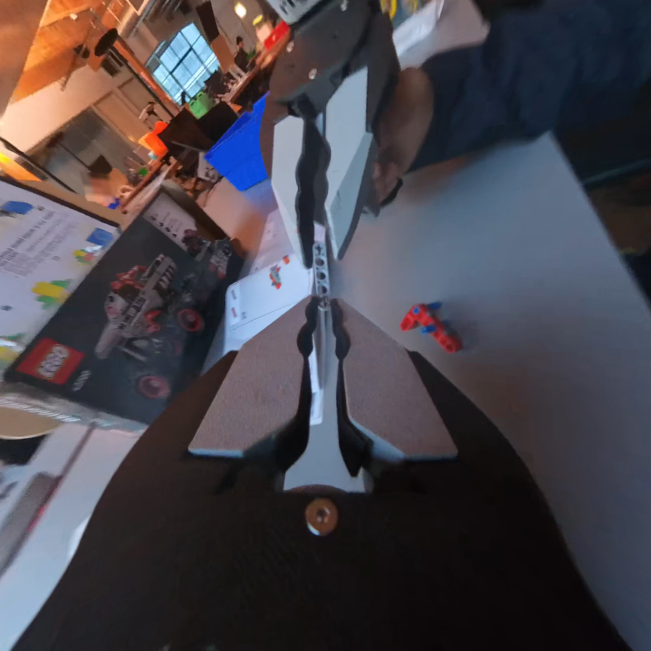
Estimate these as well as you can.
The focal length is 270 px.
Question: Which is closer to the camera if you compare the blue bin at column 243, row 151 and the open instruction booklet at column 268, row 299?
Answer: the open instruction booklet

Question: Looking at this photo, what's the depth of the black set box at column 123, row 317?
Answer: 0.268 m

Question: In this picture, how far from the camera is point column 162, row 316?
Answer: 0.301 m

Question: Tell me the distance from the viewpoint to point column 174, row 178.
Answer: 4.425 m

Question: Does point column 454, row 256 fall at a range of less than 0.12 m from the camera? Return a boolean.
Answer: false

